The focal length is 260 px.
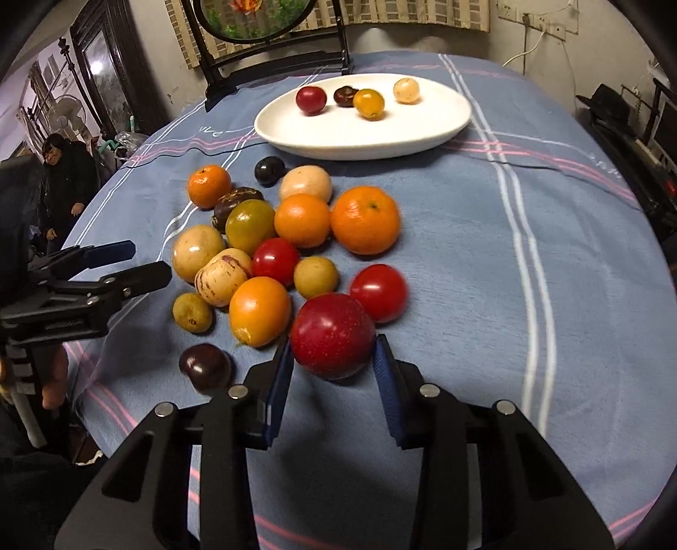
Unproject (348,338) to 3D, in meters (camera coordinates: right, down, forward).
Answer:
(0.005, 0.024, 0.100)

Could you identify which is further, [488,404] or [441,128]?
[441,128]

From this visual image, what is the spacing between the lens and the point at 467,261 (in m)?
0.153

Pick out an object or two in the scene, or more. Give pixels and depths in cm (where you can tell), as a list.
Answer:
- white oval plate (423, 126): 24.9 cm
- small dark fruit (205, 366): 12.5 cm
- person (63, 178)
- red plum (331, 335): 10.0 cm

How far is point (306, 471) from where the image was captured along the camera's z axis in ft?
0.341

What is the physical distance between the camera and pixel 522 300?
0.425 feet

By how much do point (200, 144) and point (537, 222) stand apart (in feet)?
1.452

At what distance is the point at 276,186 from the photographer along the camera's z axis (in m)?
0.237

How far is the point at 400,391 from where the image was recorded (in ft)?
0.250

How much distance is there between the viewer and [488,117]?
0.810 feet

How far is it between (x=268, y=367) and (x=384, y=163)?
8.00 inches

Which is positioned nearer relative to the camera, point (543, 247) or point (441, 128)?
point (543, 247)

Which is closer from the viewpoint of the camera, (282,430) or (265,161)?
(282,430)

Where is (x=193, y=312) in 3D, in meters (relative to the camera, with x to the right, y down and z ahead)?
(-0.091, 0.022, 0.148)

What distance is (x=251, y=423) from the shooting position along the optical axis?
64mm

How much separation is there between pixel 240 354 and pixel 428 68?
57.5cm

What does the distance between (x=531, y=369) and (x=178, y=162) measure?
455 millimetres

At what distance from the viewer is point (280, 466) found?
107mm
